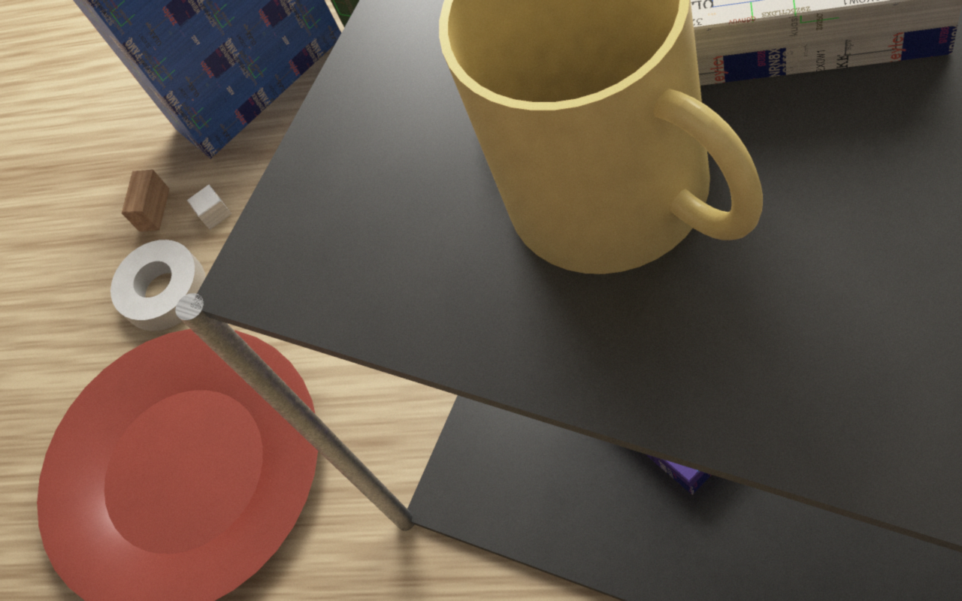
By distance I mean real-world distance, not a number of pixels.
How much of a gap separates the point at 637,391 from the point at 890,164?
0.13 metres

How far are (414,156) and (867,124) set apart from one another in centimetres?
18.4

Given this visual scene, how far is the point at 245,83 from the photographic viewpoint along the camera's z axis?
0.91 m

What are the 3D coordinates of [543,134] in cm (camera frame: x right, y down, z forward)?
(2.0, -5.2, 35.4)

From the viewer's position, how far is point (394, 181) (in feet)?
1.56

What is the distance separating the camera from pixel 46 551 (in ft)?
2.53

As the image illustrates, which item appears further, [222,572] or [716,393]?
[222,572]

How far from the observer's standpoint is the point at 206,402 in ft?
2.66

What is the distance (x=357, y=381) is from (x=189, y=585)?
17.7 cm

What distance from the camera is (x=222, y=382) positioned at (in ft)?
2.67

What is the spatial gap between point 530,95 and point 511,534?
13.76 inches

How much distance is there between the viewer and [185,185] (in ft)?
3.01

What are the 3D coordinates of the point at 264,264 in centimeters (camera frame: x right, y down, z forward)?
(-9.1, -1.5, 47.1)

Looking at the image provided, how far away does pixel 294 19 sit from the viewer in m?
0.90

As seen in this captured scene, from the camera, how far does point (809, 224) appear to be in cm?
41.9

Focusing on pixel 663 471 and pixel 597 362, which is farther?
pixel 663 471

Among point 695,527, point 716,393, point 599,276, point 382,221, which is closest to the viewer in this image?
point 716,393

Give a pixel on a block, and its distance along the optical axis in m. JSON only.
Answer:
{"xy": [145, 200], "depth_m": 0.883}
